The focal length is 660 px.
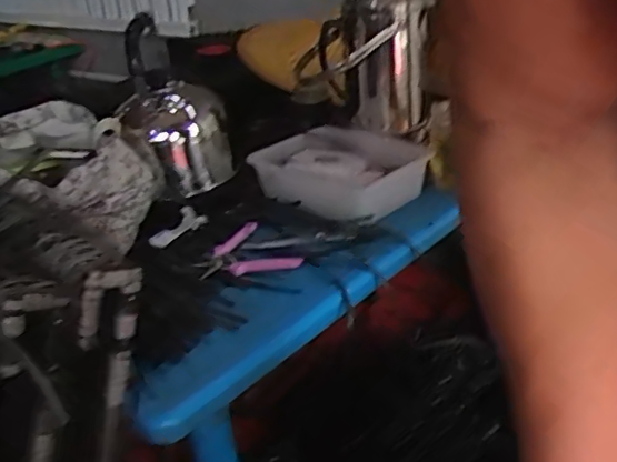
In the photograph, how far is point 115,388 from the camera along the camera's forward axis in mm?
714

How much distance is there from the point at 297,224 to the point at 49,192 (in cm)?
37.6

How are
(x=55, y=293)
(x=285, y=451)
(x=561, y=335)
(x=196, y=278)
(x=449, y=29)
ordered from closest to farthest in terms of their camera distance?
(x=561, y=335) → (x=55, y=293) → (x=196, y=278) → (x=449, y=29) → (x=285, y=451)

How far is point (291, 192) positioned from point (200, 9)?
60.03 inches

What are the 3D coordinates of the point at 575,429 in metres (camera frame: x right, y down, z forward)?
(0.111, 0.082, 0.274)

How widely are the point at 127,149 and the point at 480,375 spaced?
794 mm

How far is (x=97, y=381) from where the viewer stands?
2.313 feet

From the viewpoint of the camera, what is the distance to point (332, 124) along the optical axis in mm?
1285

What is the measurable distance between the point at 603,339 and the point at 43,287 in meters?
0.53

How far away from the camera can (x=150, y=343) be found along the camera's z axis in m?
0.78

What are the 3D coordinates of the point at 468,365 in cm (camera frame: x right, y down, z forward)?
(32.2, 27.1, 132.5)

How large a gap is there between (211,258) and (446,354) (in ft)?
1.98

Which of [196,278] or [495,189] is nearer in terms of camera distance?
[495,189]

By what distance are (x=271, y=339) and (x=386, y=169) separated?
516 mm

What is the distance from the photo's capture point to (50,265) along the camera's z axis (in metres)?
0.69

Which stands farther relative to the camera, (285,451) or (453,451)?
(285,451)

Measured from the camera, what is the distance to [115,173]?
39.55 inches

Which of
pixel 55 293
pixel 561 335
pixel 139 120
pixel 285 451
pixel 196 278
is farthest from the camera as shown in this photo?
pixel 285 451

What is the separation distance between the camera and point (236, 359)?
768 mm

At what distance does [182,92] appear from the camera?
1.13m

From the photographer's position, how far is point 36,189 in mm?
936

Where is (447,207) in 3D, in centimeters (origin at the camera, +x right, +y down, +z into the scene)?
(21.9, -3.8, 104.1)

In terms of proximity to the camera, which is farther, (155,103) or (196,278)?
(155,103)
